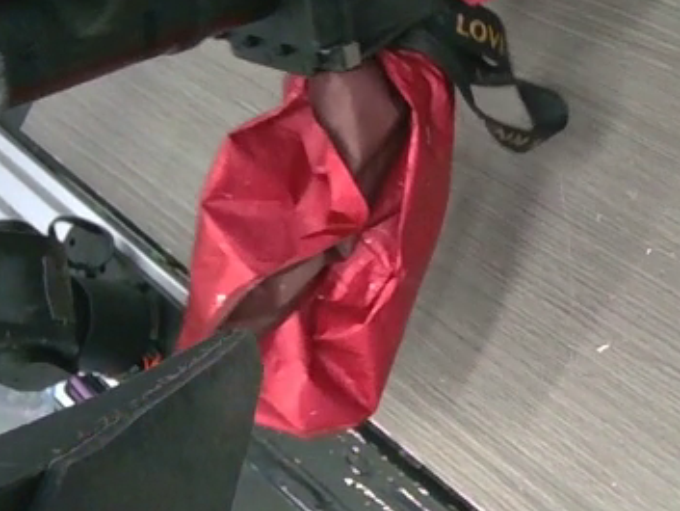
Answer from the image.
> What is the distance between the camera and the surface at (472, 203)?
49.2 centimeters
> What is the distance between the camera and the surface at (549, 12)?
48.2 centimeters
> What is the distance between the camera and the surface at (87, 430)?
10.5 centimeters
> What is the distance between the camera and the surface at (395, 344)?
39.9 centimeters
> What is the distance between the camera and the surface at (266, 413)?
39.4 centimeters
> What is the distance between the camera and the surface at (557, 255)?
45.7 centimeters
